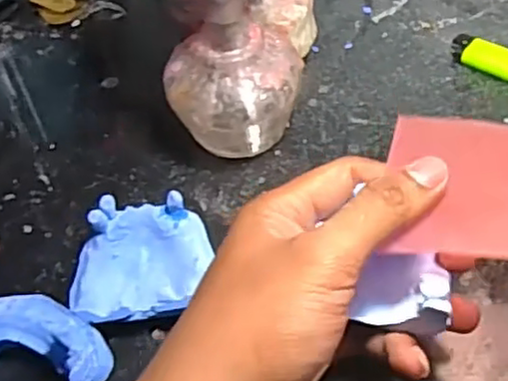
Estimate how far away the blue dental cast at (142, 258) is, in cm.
32.0
